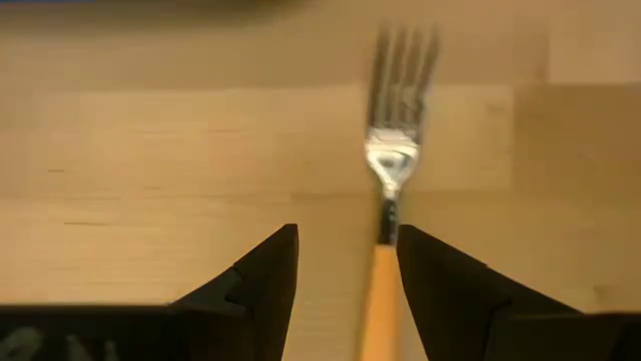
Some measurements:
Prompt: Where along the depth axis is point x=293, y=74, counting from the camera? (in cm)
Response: The camera is 14.5 cm from point x=293, y=74.

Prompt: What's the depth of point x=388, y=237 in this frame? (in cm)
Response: I'd say 14.9 cm.

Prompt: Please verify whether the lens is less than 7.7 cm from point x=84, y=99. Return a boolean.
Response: false

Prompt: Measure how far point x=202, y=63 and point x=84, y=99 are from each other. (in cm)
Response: About 5.7 cm, straight-line.

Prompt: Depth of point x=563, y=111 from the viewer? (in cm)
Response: About 14.6 cm from the camera.

